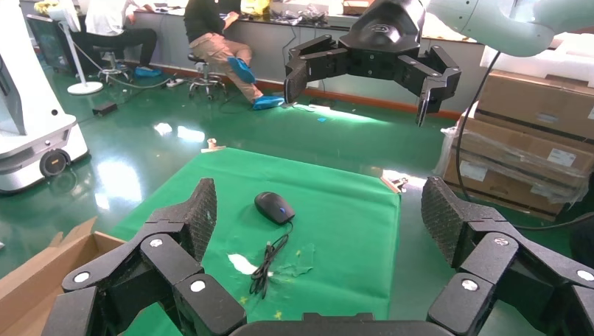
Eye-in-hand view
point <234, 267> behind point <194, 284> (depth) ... 0.471 meters
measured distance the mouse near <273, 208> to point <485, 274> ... 0.577 meters
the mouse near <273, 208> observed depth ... 0.655 meters
